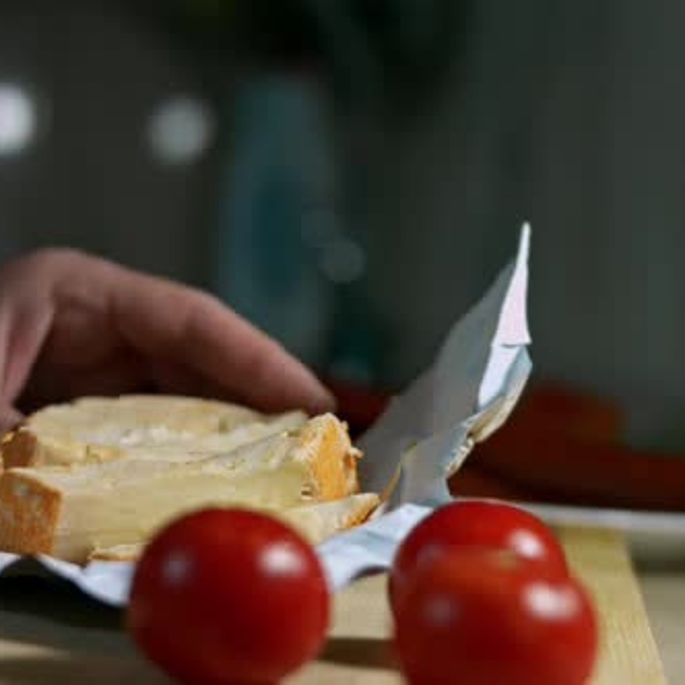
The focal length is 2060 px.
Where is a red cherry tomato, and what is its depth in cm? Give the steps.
Position in the image: (475, 535)
Opposite edges: (399, 547), (549, 529)
Apparent span = √((549 − 399)² + (547 − 529)²) = 151 px
Physical span ≈ 3.0 cm
Depth = focal length × physical span ÷ apparent span = 2060 × 3.0 ÷ 151 = 40.9 cm
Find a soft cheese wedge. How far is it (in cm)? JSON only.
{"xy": [161, 490], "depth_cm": 44.2}
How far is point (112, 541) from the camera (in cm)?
43.9
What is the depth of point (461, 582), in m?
0.369
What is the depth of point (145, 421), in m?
0.491
